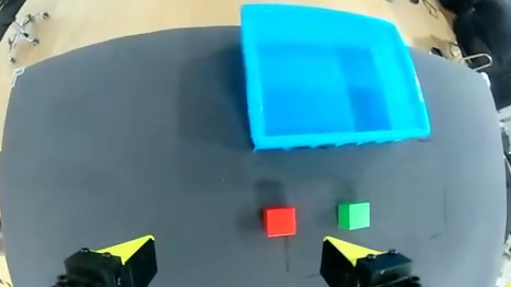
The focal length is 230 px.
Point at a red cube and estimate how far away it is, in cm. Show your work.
Position in the image: (279, 219)
Edges: (280, 207), (280, 236)
Span in the image = 236 - 207 = 29 px
Actual span ≈ 3.1 cm
Depth = focal length * actual span / span in the image = 230 * 3.1 / 29 = 24.6 cm
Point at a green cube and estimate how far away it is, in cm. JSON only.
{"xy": [352, 214], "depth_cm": 23.4}
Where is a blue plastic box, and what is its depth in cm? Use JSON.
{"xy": [331, 75], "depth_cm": 28.6}
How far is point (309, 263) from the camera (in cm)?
25.2
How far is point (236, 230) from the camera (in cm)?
25.6
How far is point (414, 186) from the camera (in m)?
0.272
